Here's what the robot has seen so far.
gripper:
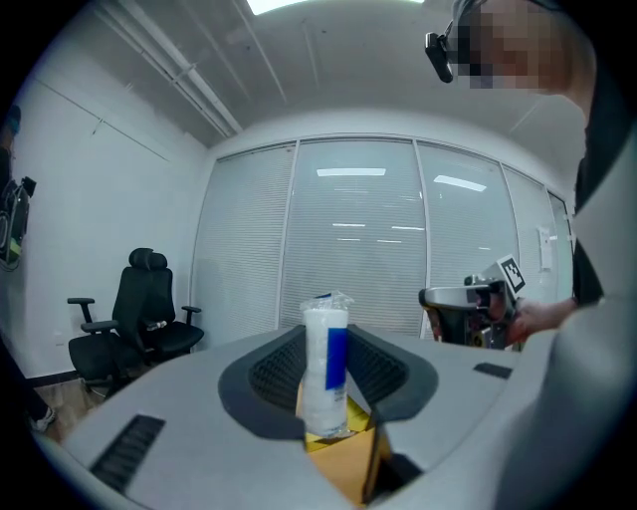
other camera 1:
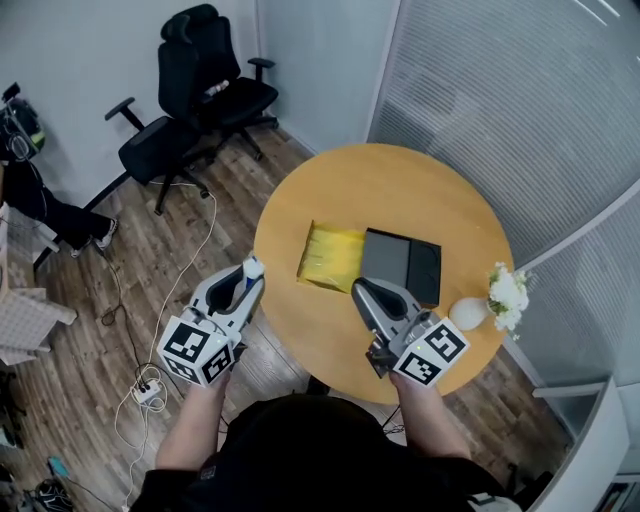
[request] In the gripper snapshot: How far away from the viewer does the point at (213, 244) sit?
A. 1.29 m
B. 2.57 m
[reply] A.
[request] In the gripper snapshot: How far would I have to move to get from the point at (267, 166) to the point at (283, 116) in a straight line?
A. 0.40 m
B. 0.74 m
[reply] B.
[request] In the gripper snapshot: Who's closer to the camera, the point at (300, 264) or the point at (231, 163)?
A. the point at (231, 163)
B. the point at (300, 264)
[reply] B.
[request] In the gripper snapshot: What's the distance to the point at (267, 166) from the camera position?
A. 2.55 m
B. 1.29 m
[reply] B.
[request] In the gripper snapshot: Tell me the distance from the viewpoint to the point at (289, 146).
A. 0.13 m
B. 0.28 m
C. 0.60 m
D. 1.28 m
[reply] D.
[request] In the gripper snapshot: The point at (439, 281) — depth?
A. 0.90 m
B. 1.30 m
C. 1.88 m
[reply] A.
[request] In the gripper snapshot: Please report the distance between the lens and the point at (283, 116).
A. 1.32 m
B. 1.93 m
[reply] A.
